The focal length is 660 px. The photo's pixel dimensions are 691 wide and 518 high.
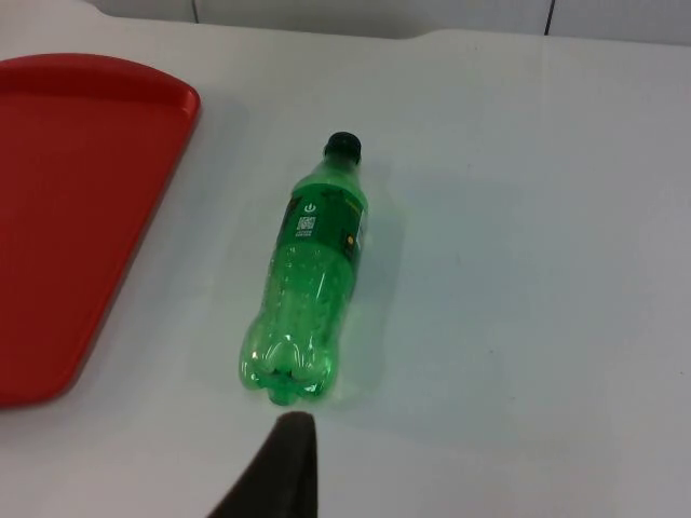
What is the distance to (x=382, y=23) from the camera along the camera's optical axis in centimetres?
74.6

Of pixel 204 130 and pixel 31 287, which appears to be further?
pixel 204 130

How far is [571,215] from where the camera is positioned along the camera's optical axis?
0.547 metres

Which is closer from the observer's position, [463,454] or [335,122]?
[463,454]

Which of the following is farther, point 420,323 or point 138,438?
point 420,323

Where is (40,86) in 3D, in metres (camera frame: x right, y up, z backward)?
(-0.303, 0.191, -0.664)

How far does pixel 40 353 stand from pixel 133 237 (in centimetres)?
11.2

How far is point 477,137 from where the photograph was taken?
61.5 centimetres

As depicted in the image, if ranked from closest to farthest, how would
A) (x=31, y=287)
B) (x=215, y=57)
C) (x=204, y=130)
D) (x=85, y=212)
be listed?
(x=31, y=287) → (x=85, y=212) → (x=204, y=130) → (x=215, y=57)

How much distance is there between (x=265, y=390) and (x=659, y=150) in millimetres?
424

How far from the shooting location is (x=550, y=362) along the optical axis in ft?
1.493

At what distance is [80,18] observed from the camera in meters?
0.765

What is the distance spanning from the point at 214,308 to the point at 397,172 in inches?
8.23

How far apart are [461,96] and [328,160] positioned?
0.198 m

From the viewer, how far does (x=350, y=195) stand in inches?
19.20

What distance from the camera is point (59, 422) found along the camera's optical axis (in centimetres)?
43.2

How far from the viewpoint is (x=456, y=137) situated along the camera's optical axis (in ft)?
2.021

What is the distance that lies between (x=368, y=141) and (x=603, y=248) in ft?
0.749

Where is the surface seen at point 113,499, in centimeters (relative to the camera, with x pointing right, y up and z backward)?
(-13.8, -13.3, -39.8)

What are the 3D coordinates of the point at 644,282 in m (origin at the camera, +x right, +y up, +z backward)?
(0.226, -0.003, -0.500)

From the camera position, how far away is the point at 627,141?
1.994 ft

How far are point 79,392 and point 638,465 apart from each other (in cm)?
36.2

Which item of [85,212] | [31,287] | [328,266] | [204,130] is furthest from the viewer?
[204,130]
